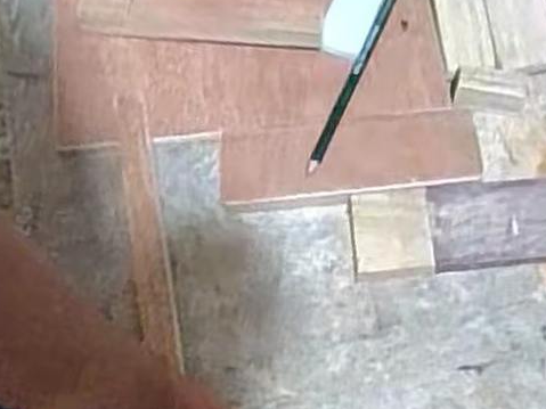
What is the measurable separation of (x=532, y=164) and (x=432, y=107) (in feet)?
0.240

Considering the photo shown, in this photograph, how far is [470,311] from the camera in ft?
1.610

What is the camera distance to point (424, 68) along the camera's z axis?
1.781 feet

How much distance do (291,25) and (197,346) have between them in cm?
21.0

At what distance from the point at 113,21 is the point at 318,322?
0.239 m

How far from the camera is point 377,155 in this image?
20.41 inches

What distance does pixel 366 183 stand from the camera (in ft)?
1.685

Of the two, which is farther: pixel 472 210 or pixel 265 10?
pixel 265 10

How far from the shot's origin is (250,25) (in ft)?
1.828

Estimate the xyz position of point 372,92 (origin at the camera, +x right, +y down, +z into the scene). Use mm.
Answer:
(63, -71, 536)

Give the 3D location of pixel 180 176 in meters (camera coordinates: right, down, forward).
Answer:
(-0.056, -0.018, 0.540)

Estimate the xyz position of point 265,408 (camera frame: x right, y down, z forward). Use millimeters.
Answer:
(-4, 113, 480)

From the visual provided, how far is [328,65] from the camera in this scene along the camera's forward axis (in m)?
0.545

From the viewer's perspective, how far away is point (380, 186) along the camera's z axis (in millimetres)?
513

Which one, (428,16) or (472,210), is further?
(428,16)

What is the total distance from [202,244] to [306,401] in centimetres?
11.5

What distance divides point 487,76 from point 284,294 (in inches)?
7.25

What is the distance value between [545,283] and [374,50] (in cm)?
18.3

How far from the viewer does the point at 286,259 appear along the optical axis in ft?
1.696

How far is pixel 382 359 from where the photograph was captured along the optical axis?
1.589 ft
